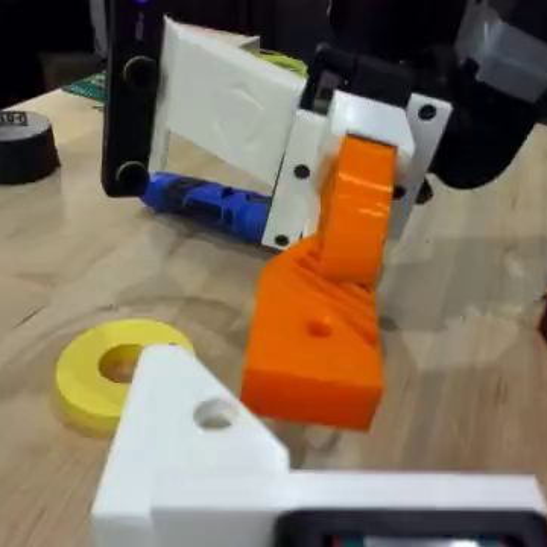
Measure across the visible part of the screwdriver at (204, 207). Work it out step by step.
True size ≈ 3.9 cm
Edge pixels: (200, 222), (213, 183)
Size in the image = √((213 − 200)² + (222 − 183)²) = 41 px
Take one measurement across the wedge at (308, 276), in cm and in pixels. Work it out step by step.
True size ≈ 3.8 cm
Edge pixels: (262, 269), (374, 286)
Size in the image = √((374 − 262)² + (286 − 269)²) = 113 px
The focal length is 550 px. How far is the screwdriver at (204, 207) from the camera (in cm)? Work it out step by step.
Distance = focal length × true size / size in the image = 550 × 3.9 / 41 = 52.3 cm
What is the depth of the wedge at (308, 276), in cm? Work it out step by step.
Distance = focal length × true size / size in the image = 550 × 3.8 / 113 = 18.5 cm
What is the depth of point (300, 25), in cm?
147.6
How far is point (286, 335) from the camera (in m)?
0.161
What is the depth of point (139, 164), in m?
0.340
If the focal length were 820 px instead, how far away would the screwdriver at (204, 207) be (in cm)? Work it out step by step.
Distance = focal length × true size / size in the image = 820 × 3.9 / 41 = 78.0 cm
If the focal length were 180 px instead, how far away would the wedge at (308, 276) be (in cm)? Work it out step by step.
Distance = focal length × true size / size in the image = 180 × 3.8 / 113 = 6.1 cm
